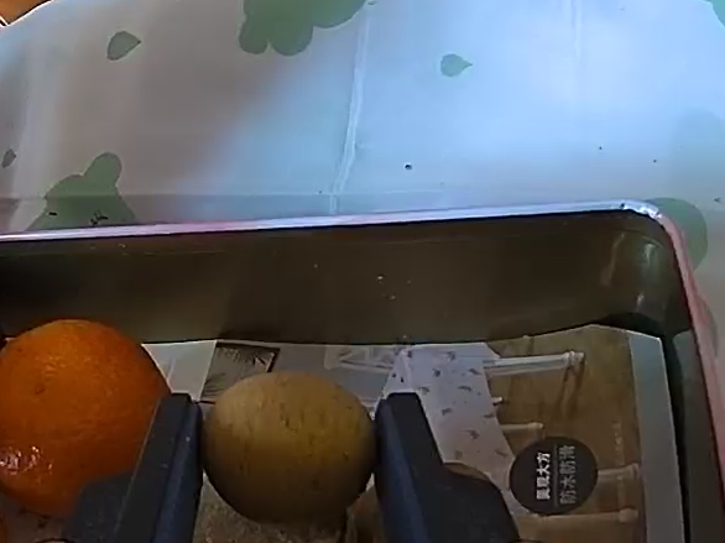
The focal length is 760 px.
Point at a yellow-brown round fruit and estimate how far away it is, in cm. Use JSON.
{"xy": [288, 448], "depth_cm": 10.7}
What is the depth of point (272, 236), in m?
0.169
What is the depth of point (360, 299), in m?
0.178
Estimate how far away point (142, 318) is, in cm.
19.9
